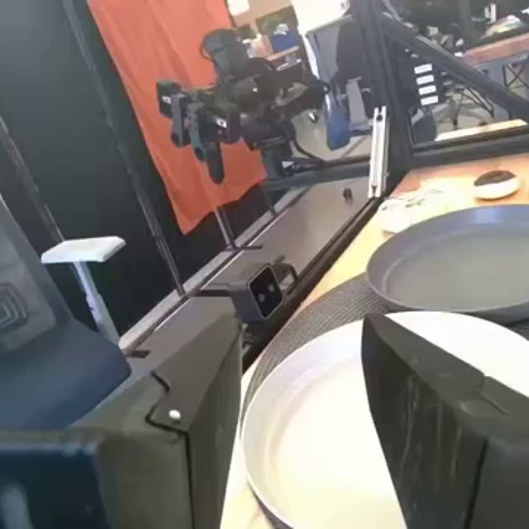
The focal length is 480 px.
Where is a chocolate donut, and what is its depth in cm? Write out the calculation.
Location: (498, 182)
Endpoints: (473, 185), (519, 185)
Size in the image = 519 − 473 = 46 px
Actual size ≈ 5.6 cm
Depth = focal length × actual size / size in the image = 480 × 5.6 / 46 = 58.4 cm
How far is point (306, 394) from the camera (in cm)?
35.4
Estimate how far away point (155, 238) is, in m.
2.267
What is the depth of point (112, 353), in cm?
96.8
